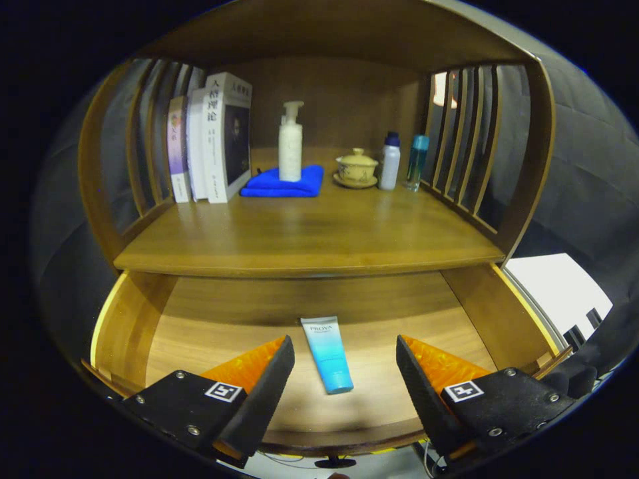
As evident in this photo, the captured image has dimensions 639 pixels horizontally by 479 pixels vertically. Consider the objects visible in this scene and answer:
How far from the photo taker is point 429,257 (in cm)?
21.3

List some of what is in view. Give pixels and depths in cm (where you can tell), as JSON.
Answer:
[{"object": "open drawer", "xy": [124, 319]}, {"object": "blue tube", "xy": [326, 354], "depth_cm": 20.9}]

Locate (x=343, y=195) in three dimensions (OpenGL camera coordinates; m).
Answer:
(0.040, 0.089, -0.373)

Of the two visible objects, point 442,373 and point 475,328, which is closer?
point 442,373

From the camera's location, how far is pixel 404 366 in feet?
0.349

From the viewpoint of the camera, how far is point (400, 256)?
215 millimetres

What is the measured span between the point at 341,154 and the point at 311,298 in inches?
14.61

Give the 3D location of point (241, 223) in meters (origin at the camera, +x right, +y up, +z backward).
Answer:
(-0.103, 0.024, -0.277)

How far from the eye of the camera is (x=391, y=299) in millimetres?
298

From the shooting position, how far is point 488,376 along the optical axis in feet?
0.173

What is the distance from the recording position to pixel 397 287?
31.8 cm

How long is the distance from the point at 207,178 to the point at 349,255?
0.272 metres

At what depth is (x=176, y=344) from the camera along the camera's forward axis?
0.696ft

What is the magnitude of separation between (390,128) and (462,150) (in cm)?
19.1

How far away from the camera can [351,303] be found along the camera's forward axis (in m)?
0.292

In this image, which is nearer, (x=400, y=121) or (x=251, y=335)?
(x=251, y=335)

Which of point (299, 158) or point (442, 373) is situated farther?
point (299, 158)

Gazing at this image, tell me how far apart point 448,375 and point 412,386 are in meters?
0.025
